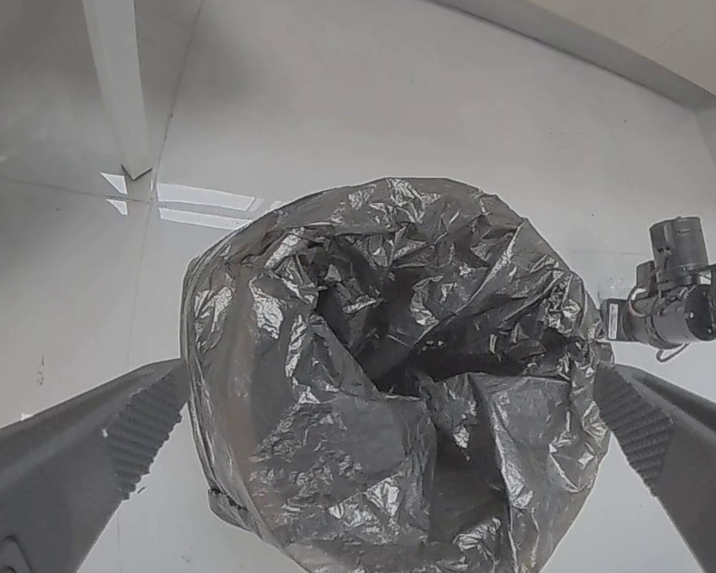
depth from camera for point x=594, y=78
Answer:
31.4 in.
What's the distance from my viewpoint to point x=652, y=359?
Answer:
26.1 in.
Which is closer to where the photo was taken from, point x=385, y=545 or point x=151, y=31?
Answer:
Point x=385, y=545.
